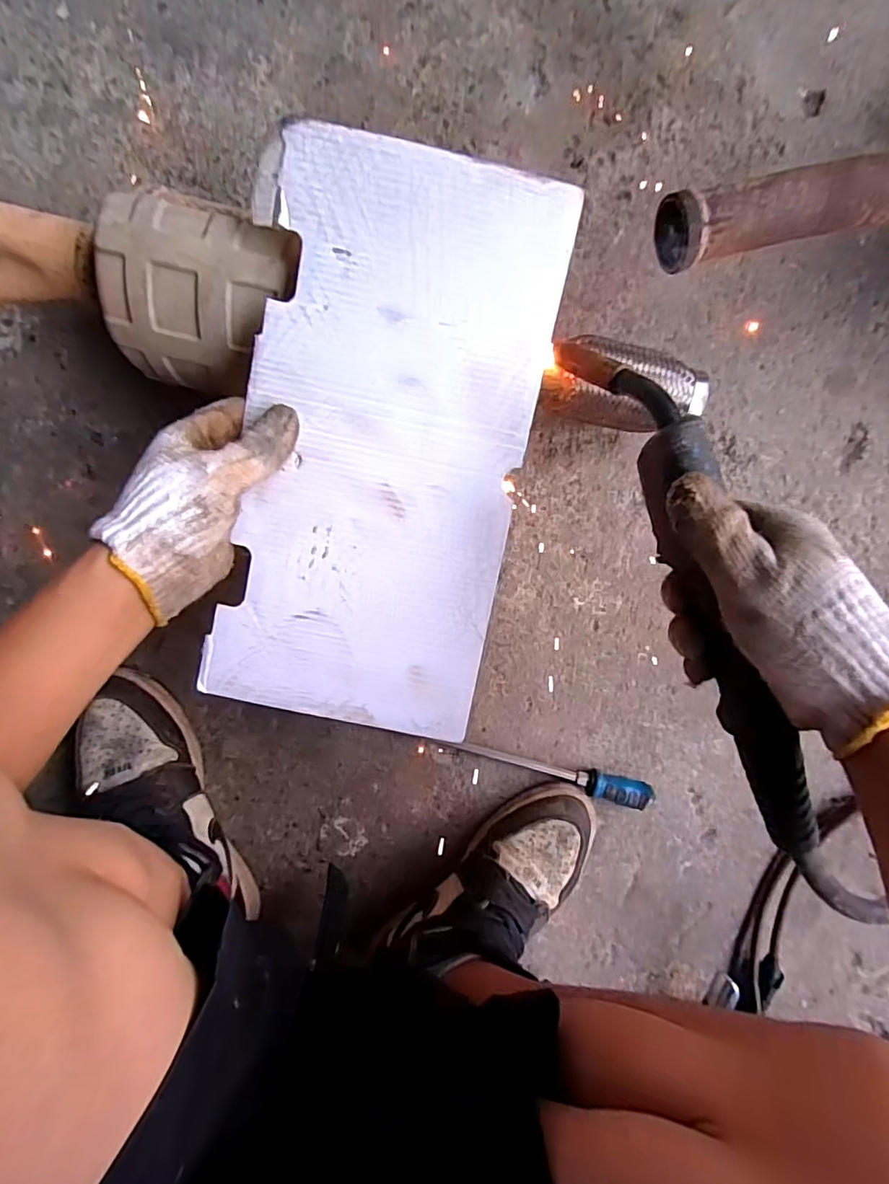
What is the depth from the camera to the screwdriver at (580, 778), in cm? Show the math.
Edges: (444, 742), (653, 800)
Real size parallel to the image plane ≈ 20.4 cm
Size in the image = √((653 - 444)² + (800 - 742)²) = 217 px
Focal length ≈ 530 px
Depth = focal length × real size / size in the image = 530 × 20.4 / 217 = 49.8 cm
